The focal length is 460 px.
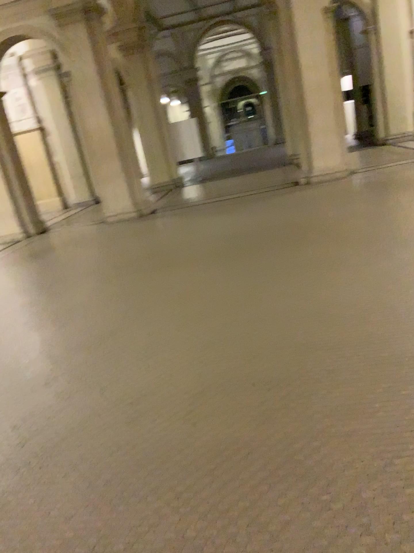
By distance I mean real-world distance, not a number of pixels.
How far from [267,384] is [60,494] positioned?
118 centimetres

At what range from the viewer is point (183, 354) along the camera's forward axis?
3.18 m

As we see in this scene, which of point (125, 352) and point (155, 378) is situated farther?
point (125, 352)

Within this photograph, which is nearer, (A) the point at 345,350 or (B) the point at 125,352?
(A) the point at 345,350

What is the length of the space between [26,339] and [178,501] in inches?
106

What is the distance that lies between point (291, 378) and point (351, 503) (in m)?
0.93

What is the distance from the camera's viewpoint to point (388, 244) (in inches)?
174

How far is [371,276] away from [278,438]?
2.07m

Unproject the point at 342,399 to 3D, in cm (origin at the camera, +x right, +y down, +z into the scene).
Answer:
(68, 64, 229)

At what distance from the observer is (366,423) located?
2084 mm

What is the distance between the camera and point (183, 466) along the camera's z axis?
2078 millimetres

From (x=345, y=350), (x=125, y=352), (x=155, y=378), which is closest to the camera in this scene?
(x=345, y=350)

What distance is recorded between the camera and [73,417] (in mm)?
2697

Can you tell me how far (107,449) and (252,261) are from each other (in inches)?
112

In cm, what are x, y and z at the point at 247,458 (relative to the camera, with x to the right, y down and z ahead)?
(19, 83, 204)

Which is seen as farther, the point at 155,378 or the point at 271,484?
the point at 155,378

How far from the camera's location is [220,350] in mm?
3125

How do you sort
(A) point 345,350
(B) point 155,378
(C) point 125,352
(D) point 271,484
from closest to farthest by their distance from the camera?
(D) point 271,484 < (A) point 345,350 < (B) point 155,378 < (C) point 125,352

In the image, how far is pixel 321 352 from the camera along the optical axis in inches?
110

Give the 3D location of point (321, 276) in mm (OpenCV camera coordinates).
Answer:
(1005, 53, 4004)

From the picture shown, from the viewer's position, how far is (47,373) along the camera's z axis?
131 inches

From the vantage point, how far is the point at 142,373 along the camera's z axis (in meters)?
3.02

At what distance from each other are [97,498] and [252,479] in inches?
26.9
